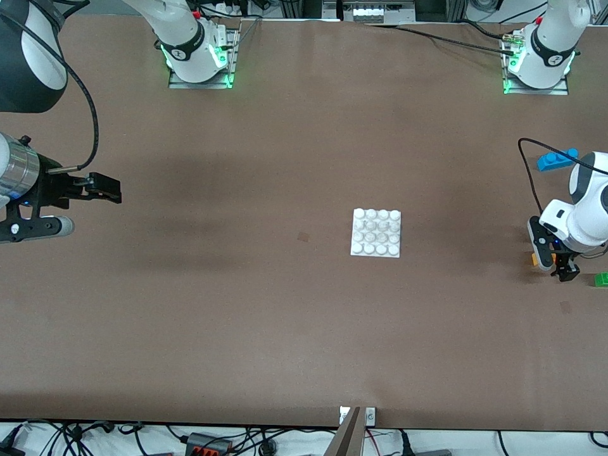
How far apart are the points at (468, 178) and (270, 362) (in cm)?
72.1
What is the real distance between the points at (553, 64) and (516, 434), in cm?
98.6
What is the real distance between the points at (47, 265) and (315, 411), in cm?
80.3
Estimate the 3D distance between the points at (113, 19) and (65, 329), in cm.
98.2
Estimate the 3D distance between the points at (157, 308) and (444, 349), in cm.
73.0
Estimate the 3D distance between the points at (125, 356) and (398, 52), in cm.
114.4
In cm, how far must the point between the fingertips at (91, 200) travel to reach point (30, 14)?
34.4
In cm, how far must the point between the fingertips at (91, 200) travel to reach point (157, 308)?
41.2
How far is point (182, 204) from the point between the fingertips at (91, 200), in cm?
41.7
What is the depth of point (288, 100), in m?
1.251
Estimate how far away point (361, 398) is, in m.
0.976
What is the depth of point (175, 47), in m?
1.137
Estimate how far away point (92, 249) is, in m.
1.100
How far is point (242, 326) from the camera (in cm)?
103.4
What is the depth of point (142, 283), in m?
1.070
